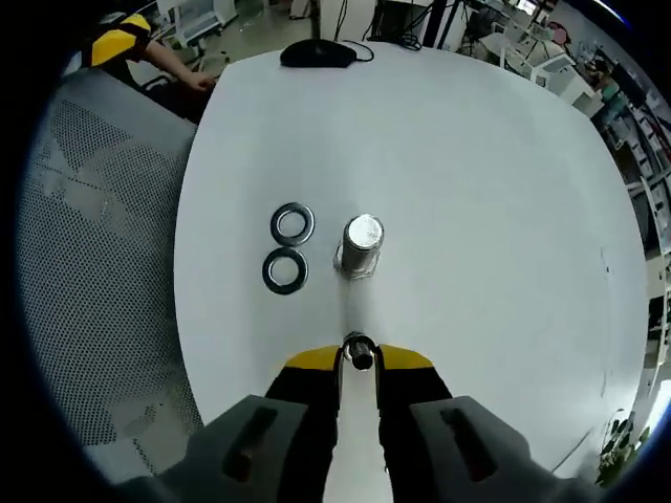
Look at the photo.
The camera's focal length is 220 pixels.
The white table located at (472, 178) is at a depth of 0.192 m.
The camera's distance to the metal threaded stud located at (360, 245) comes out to 0.100 m.
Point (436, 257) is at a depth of 0.170 m.
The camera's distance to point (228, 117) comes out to 0.205 m.
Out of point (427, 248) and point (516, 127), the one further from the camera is point (516, 127).
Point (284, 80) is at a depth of 0.225 m.
